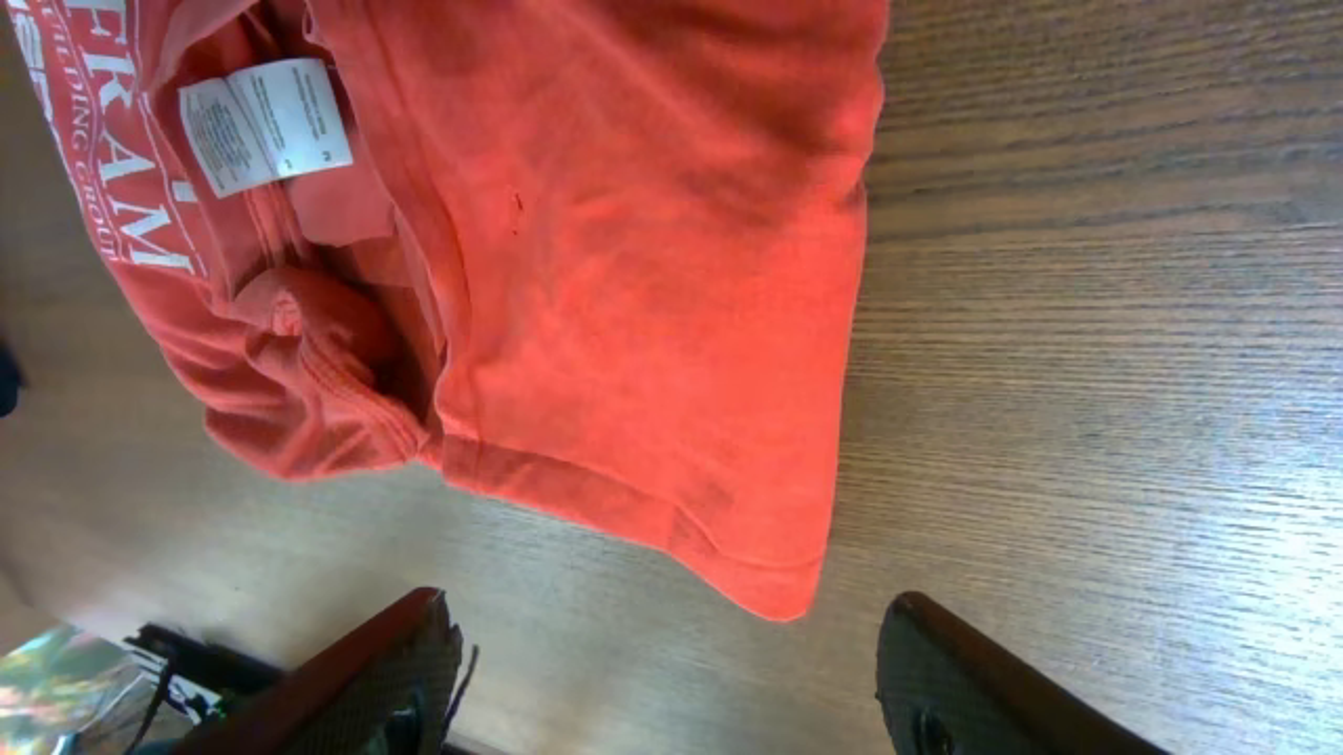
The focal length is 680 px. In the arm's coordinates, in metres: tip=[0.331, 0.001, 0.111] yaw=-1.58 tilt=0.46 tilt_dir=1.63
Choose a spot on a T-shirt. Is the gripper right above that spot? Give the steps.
T-shirt: at (529, 305)
Spot straight below the gripper: (838, 358)
Offset right in the picture ≈ -0.093 m
Offset up in the picture ≈ 0.001 m
Picture right, in the arm's axes = (cos(yaw), sin(yaw)) = (cos(-1.58), sin(-1.58)) = (-0.009, -1.000)
Picture up, in the arm's axes = (-sin(yaw), cos(yaw)) = (1.000, -0.009)
Move = offset right * picture right + offset up * picture up = -0.093 * (-0.009, -1.000) + 0.001 * (1.000, -0.009) = (0.002, 0.093) m
Target = tip + move = (0.331, 0.001) + (0.002, 0.093) = (0.333, 0.094) m
Length of the move = sqrt(0.002^2 + 0.093^2) = 0.093 m
Lined up (within 0.02 m)? 0.093 >= 0.02, so no
